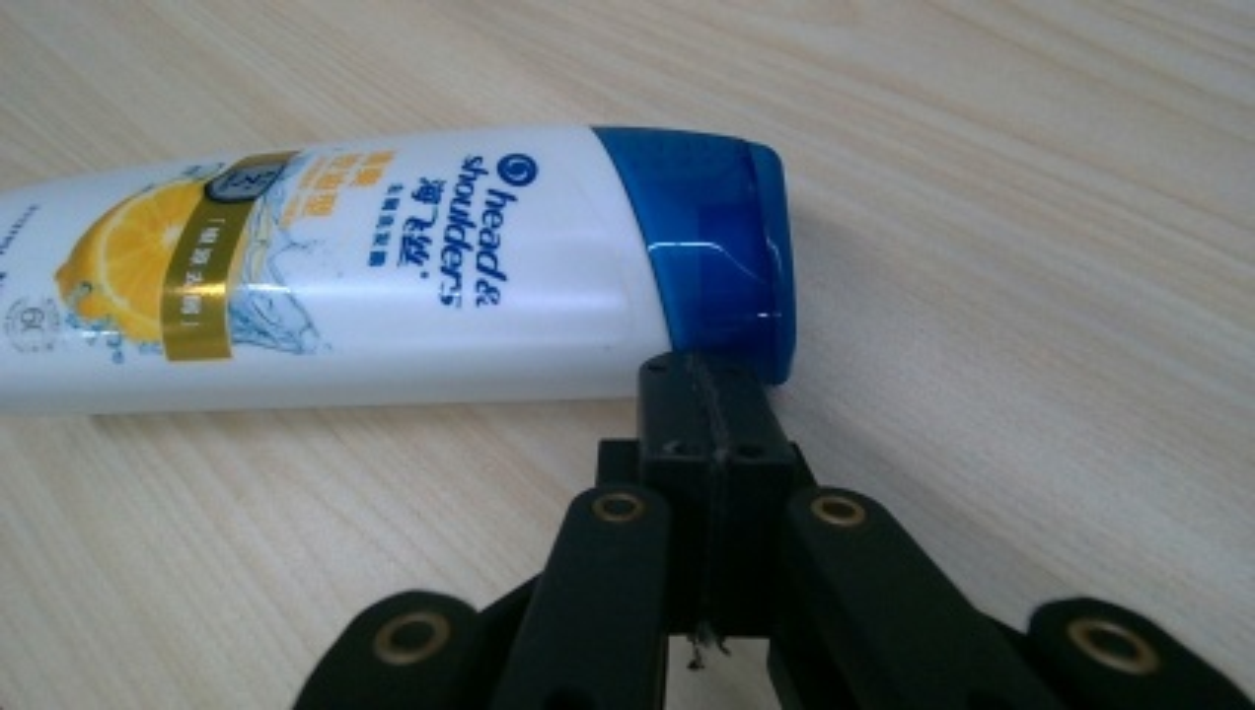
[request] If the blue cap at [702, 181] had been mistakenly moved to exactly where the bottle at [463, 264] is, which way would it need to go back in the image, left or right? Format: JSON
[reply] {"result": "right"}
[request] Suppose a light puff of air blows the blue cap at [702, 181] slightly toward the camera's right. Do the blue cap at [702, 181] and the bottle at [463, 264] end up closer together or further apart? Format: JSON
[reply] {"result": "further apart"}
